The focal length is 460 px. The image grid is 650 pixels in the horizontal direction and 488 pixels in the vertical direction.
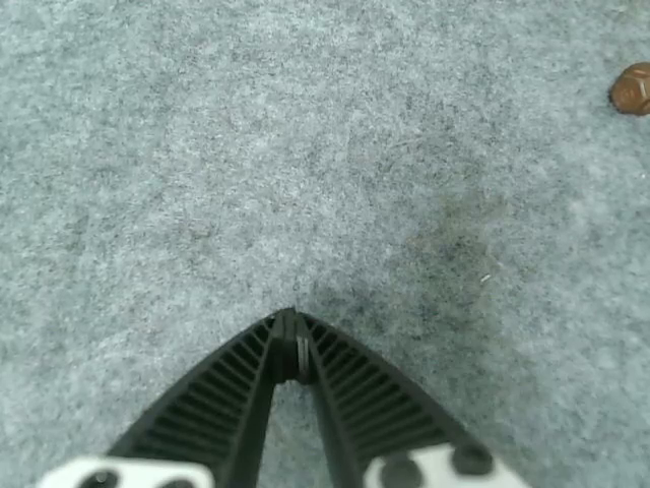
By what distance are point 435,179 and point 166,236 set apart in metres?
0.101

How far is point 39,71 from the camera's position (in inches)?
7.06

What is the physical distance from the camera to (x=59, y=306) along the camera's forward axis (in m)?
0.151

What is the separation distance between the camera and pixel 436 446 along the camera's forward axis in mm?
77

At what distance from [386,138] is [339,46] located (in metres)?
0.047

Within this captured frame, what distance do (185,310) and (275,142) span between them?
70 mm

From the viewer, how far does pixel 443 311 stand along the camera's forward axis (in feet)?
0.517

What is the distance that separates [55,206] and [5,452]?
80 mm

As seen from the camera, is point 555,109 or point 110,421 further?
point 555,109

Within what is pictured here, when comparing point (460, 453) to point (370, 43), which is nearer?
point (460, 453)

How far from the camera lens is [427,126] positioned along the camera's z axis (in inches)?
7.10

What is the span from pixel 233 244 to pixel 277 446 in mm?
68

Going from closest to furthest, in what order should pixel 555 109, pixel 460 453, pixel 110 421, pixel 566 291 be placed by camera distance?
1. pixel 460 453
2. pixel 110 421
3. pixel 566 291
4. pixel 555 109

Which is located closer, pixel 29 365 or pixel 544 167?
pixel 29 365

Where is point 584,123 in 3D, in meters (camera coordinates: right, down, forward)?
(0.105, -0.049, 0.184)

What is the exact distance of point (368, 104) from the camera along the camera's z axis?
0.598 feet

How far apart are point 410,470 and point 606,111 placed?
0.178 metres

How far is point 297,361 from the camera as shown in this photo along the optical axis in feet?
0.390

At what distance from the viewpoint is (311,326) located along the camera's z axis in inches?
4.93

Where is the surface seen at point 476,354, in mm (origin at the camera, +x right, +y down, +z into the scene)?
(51, 36, 154)

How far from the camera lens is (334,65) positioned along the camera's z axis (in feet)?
0.615

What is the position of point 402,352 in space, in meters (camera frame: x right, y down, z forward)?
(0.026, 0.036, 0.153)

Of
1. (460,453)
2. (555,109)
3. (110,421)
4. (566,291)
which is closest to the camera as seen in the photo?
(460,453)
